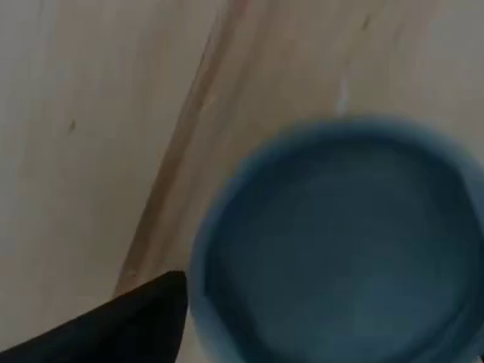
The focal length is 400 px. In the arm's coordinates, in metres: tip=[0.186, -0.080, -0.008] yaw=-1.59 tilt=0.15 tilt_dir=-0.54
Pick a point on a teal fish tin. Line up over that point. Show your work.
Teal fish tin: pixel (353, 259)
Where the gripper would land: (333, 295)
Error right in the image ≈ 0.002 m
Error up in the image ≈ 0.015 m
Image right, in the arm's axes = (cos(yaw), sin(yaw)) = (cos(-1.59), sin(-1.59)) = (-0.019, -1.000)
Image up, in the arm's axes = (-sin(yaw), cos(yaw)) = (1.000, -0.019)
Move = error right × image right + error up × image up = 0.002 × (-0.019, -1.000) + 0.015 × (1.000, -0.019) = (0.015, -0.002) m
Goal = tip + move = (0.186, -0.080) + (0.015, -0.002) = (0.201, -0.082) m
Distance to move = √(0.015² + (-0.002)²) = 0.015 m
Lined up before moving (within 0.02 m)? 0.015 < 0.02, so yes
